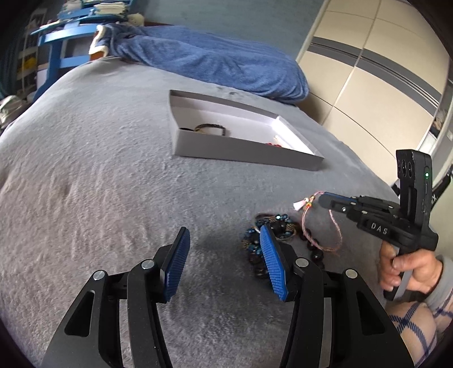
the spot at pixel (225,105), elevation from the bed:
0.9 inches
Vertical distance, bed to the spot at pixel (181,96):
1.0 inches
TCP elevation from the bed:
0.7 inches
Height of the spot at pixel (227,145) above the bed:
0.9 inches
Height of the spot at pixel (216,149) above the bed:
0.6 inches
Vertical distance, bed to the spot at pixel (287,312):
0.0 inches
